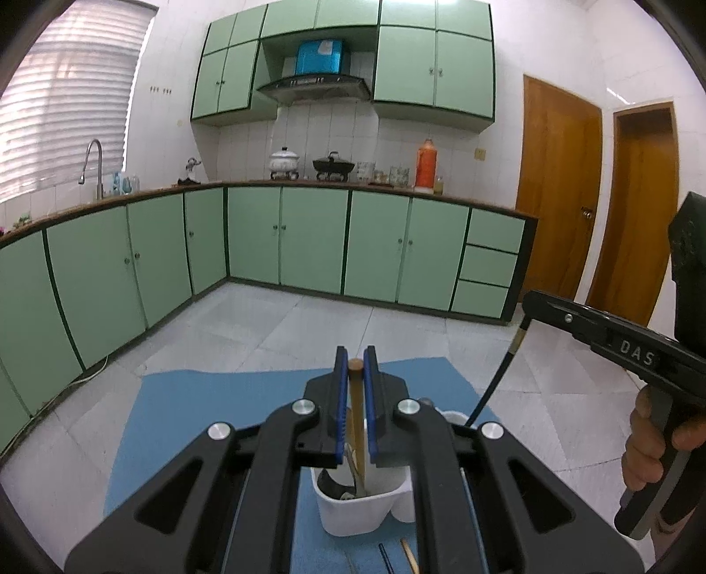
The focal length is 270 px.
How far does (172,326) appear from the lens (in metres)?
1.347

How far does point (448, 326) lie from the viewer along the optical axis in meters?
1.662

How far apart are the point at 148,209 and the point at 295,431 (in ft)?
5.038

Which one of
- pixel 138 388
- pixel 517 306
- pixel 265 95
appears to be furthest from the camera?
pixel 517 306

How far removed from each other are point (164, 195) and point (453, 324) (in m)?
1.941

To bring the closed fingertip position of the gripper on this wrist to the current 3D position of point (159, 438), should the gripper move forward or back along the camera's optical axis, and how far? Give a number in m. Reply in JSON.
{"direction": "forward", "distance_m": 0.127}

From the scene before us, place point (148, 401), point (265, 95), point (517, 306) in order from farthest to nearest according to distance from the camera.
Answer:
point (517, 306) > point (265, 95) > point (148, 401)

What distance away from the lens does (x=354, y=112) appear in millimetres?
1848

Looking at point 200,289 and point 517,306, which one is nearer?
point 200,289

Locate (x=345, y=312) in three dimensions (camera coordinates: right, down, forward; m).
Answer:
(-0.057, 0.147, 1.742)

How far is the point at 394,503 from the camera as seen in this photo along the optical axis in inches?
7.85

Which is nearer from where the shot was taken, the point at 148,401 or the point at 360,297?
the point at 148,401

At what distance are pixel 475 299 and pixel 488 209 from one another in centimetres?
59.2

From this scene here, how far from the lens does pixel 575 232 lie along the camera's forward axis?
5.904 ft

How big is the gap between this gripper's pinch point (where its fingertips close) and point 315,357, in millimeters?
1211

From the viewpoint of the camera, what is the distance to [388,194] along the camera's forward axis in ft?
5.030

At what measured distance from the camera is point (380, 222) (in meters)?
1.611

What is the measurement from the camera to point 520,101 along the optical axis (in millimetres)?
1496

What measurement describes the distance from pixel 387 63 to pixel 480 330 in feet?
6.080

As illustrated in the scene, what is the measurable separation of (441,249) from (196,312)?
5.266ft

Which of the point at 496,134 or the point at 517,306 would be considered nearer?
the point at 496,134

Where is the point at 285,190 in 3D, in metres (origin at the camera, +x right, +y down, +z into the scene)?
(-0.450, -0.649, 1.654)

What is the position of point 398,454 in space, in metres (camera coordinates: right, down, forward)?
(0.013, 0.047, 0.066)

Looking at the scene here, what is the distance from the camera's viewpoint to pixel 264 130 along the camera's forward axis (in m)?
2.026

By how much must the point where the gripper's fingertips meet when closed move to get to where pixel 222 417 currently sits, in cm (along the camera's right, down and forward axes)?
(-18.9, 14.7, 19.3)

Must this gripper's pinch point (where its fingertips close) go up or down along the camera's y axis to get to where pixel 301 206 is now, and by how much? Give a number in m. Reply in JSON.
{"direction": "up", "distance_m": 0.573}

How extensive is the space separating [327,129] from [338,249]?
1.079m
